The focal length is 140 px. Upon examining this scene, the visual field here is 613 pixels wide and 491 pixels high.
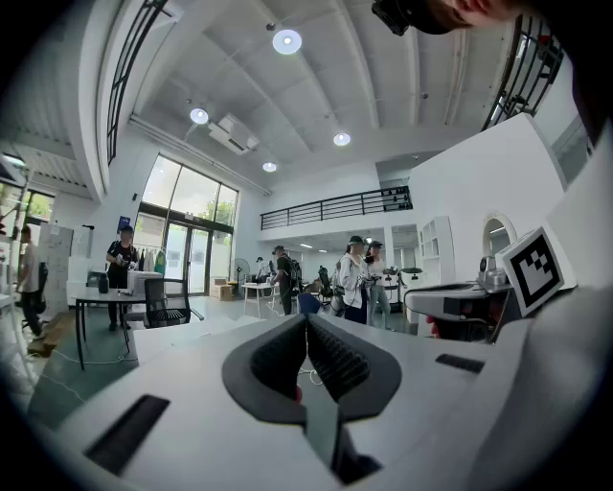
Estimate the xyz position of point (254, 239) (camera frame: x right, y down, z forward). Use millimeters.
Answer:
(-2579, -144, 7033)

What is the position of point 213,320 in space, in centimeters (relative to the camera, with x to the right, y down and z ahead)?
(-77.7, 65.9, 101.2)

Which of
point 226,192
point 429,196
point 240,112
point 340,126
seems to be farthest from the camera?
point 226,192

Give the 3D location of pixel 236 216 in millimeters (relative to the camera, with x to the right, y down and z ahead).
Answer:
(-3275, -1216, 6396)

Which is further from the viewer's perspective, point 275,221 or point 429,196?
point 275,221

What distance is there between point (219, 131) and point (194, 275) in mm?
5366

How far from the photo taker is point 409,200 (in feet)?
15.878

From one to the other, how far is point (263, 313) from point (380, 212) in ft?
17.033

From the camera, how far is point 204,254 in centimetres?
519.4

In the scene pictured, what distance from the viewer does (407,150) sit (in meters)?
4.504

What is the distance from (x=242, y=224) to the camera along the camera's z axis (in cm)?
649.8

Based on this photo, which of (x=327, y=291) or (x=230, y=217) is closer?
(x=327, y=291)

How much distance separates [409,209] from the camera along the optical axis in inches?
179.03

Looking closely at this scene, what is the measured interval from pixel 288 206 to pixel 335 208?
7.690 feet

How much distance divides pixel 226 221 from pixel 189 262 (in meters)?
2.439

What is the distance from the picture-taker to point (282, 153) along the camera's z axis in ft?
20.511

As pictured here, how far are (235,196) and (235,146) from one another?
9.016ft

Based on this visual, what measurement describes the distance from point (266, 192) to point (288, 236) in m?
2.884

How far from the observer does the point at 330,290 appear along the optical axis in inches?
172.93

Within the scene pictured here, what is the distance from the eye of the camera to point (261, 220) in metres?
7.553

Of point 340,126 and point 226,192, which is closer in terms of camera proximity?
point 340,126

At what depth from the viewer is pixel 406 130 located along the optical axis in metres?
4.411

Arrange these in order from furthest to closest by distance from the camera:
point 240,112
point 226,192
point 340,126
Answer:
1. point 226,192
2. point 340,126
3. point 240,112
